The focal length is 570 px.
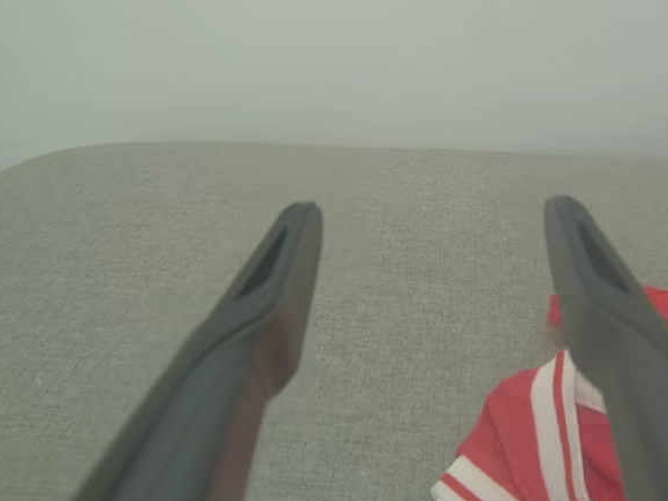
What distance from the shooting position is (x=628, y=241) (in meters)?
0.315

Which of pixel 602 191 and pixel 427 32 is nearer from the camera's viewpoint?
pixel 602 191

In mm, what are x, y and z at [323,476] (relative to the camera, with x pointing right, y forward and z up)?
(-3, 232, -85)

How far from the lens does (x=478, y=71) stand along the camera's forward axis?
57.1 centimetres

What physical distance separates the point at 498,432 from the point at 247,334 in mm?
160

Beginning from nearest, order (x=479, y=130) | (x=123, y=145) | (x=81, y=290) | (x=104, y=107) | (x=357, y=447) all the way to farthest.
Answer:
(x=357, y=447)
(x=81, y=290)
(x=123, y=145)
(x=479, y=130)
(x=104, y=107)

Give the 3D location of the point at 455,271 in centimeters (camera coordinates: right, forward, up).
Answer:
(6.7, 31.3, -1.2)

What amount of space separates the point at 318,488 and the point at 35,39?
0.647 m

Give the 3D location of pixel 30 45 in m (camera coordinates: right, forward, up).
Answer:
(-0.338, 0.686, 0.233)

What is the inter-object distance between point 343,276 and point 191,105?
1.437 ft

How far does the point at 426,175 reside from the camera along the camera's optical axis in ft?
1.336

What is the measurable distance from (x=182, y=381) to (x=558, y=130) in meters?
0.594

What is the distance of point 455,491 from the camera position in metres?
0.216

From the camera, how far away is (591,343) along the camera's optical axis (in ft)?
0.254

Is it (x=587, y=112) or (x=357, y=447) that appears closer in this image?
(x=357, y=447)

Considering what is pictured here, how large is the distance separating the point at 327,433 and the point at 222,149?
1.008ft

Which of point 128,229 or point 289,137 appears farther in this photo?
point 289,137

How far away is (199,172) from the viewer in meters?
0.453

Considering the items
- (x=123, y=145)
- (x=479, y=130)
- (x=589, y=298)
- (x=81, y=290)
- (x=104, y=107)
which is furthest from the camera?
(x=104, y=107)

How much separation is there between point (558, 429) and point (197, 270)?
0.723ft

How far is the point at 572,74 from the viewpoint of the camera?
1.792 ft

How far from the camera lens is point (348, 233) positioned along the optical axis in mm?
354

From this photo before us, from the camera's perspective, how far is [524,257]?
31.4 cm
